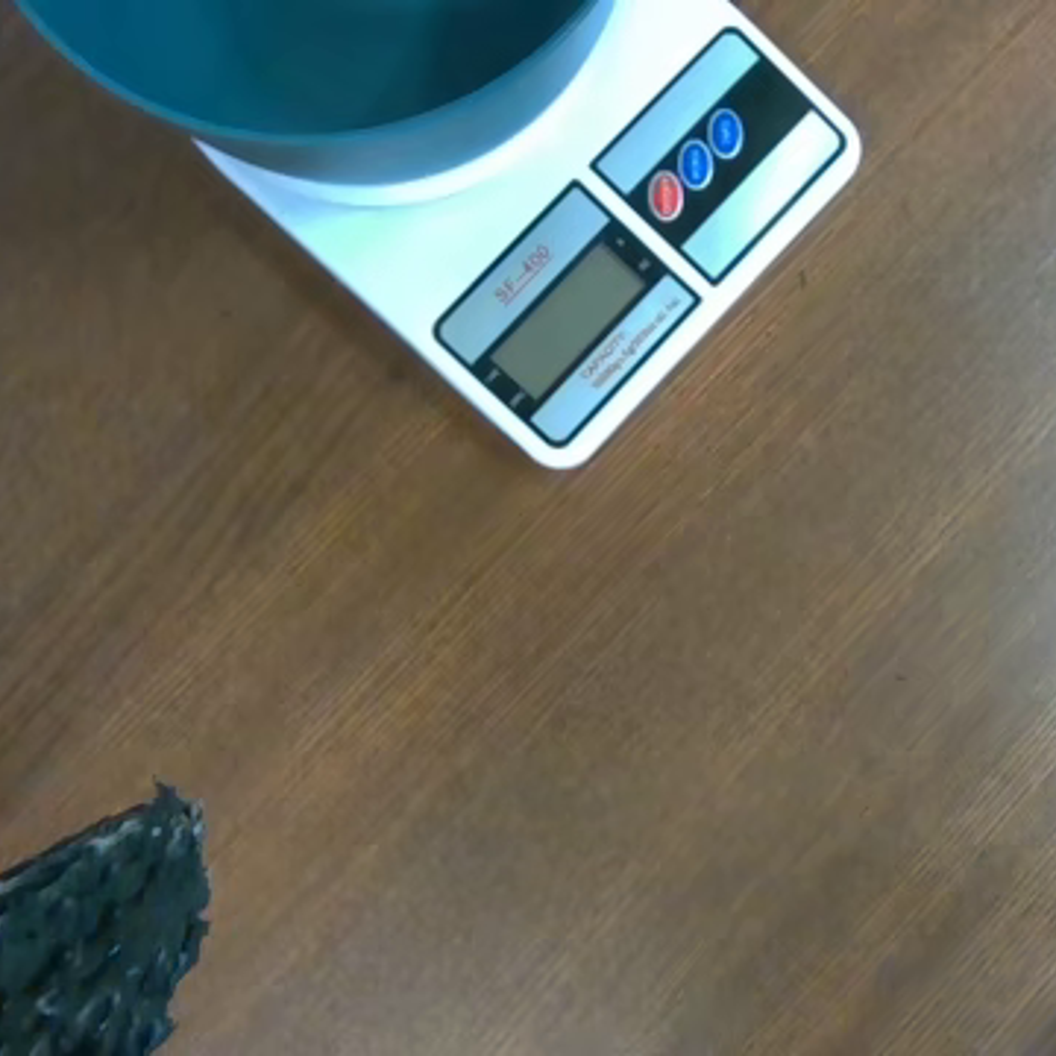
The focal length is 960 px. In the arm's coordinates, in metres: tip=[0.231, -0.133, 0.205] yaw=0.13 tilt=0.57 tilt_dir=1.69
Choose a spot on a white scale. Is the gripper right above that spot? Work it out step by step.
White scale: pixel (552, 277)
Where the gripper would land: (653, 711)
Offset right in the image ≈ -0.033 m
Offset up in the image ≈ 0.137 m
Image right, in the arm's axes = (cos(yaw), sin(yaw)) = (cos(0.13), sin(0.13)) = (0.992, 0.130)
Image up, in the arm's axes = (-sin(yaw), cos(yaw)) = (-0.130, 0.992)
Move = offset right × image right + offset up × image up = -0.033 × (0.992, 0.130) + 0.137 × (-0.130, 0.992) = (-0.051, 0.132) m
New position = tip + move = (0.231, -0.133) + (-0.051, 0.132) = (0.180, -0.001) m
Length of the move = √((-0.051)² + 0.132²) = 0.142 m
Lined up (within 0.02 m)? 0.142 ≥ 0.02, so no
